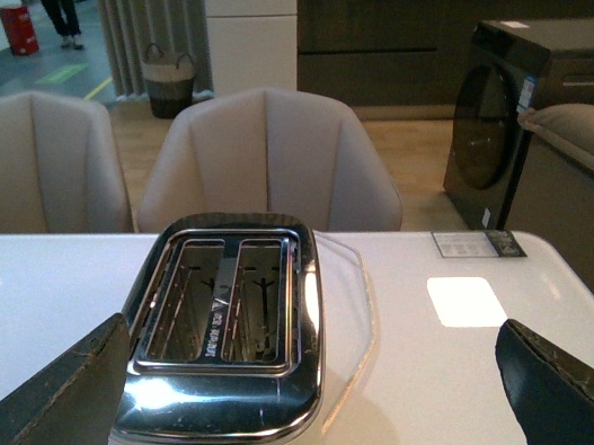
Input: Find the depth of the surface at <121, 371>.
Output: 9.2 cm
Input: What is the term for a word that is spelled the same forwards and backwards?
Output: Such a word is called a palindrome.
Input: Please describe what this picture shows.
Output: The picture shows a shiny, metallic toaster-like appliance on a white table between two dark gripper fingers, with light upholstered chairs, a basket and a dark front-loading machine in the background.
Input: If you stretched a string from the surface at <121, 371> straight to the toaster seen at <224, 330>, how long would it be?
Output: 24.2 cm
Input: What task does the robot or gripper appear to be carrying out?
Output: The gripper appears to be approaching or positioned around a shiny object on a table, possibly in order to handle it.
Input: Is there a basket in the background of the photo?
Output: Yes, a basket with a handle stands on the floor in the background.
